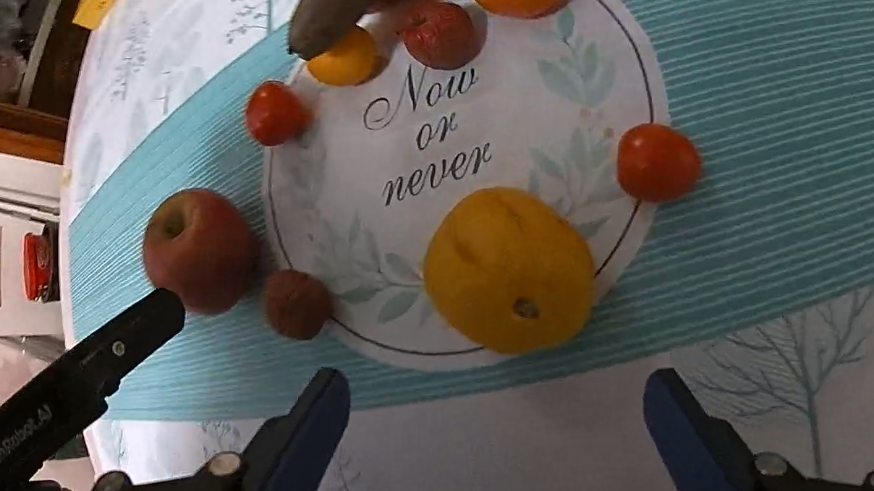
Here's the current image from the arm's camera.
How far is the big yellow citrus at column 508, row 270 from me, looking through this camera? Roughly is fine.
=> 12 cm
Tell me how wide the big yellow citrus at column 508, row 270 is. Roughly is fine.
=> 5 cm
